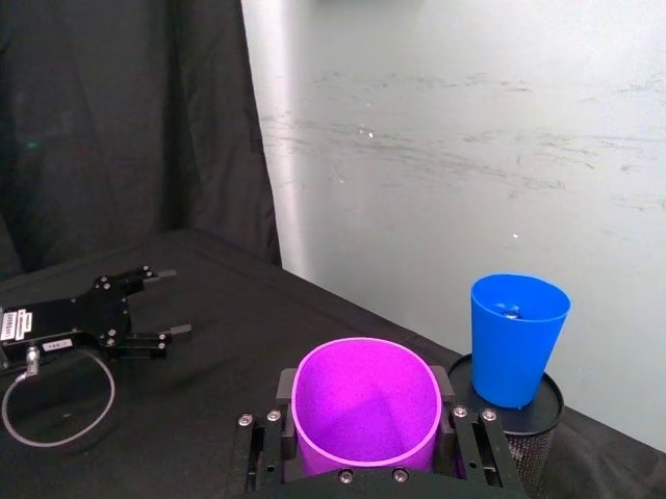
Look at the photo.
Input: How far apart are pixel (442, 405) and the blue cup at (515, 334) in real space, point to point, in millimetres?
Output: It comes to 137 mm.
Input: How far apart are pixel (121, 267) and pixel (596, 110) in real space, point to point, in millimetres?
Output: It comes to 799 mm.
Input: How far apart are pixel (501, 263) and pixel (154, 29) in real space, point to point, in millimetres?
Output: It comes to 770 mm.
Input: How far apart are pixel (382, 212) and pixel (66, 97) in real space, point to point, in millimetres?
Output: It comes to 633 mm.
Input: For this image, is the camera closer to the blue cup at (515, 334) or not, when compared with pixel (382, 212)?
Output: yep
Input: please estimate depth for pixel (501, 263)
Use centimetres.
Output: Pixel (501, 263) sits about 73.7 cm away.
